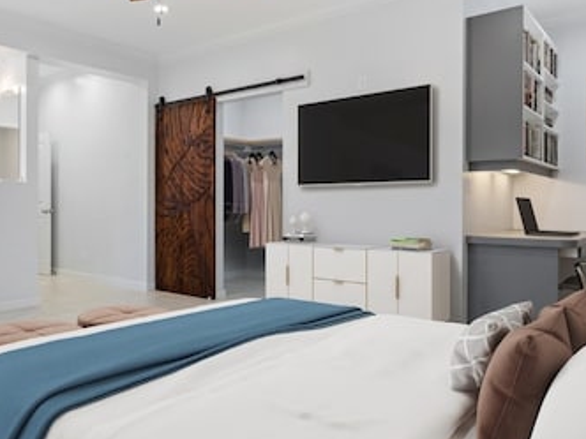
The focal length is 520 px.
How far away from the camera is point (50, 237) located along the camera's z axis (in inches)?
267

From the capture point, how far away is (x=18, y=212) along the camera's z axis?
462cm

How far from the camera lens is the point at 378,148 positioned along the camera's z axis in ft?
14.6

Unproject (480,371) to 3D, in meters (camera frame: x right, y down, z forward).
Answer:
(0.42, 0.35, 1.33)

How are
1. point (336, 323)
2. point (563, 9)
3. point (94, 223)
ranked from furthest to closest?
point (94, 223) → point (563, 9) → point (336, 323)

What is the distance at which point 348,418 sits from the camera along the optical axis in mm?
1177

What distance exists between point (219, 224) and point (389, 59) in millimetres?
2325

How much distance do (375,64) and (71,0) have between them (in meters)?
2.61

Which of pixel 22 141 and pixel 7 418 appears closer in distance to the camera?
pixel 7 418

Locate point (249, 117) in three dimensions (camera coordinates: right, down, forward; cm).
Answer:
(-63, -141, 710)

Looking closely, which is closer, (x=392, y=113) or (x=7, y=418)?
(x=7, y=418)

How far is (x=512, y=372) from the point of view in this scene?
1120mm

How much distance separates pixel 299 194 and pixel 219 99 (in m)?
1.40

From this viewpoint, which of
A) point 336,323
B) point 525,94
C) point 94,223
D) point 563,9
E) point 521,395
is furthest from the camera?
point 94,223

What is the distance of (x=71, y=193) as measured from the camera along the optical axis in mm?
6652

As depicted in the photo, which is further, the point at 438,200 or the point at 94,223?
the point at 94,223

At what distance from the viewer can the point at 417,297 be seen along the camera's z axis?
3.96m

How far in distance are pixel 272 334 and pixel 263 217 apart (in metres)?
4.20

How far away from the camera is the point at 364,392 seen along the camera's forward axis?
137 cm

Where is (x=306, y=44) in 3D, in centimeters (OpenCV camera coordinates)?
(9, -161, 484)

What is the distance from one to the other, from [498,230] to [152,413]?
4599mm

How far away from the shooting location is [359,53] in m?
4.58

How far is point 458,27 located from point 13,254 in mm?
4276
